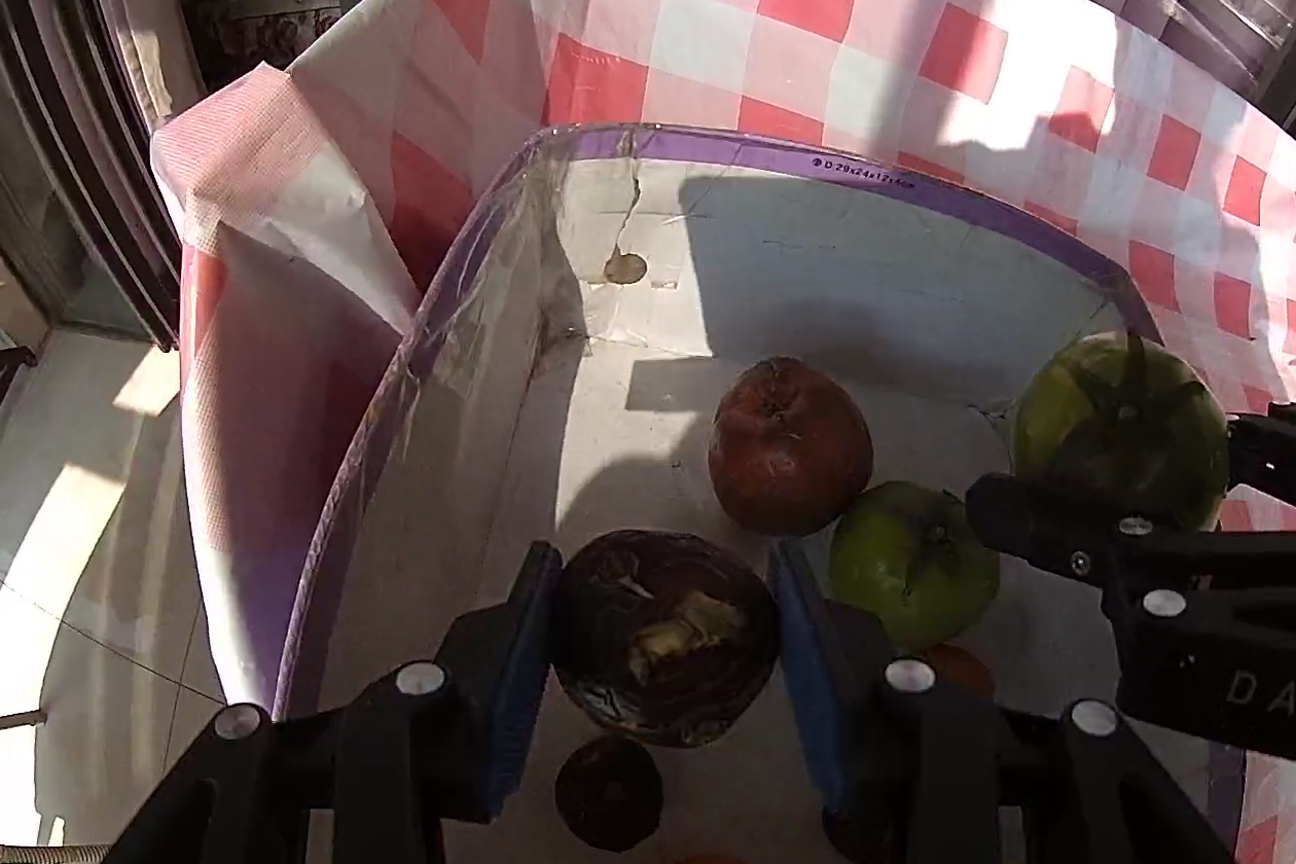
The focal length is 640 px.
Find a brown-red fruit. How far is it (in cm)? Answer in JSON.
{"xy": [790, 447], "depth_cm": 20.9}
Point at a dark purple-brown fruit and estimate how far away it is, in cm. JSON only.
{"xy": [669, 638], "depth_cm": 9.1}
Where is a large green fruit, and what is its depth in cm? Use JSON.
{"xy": [1119, 427], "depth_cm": 12.4}
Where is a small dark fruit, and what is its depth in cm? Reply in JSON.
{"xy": [610, 792], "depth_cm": 17.0}
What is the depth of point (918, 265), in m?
0.230
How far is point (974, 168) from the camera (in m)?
0.363
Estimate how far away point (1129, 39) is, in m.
0.298
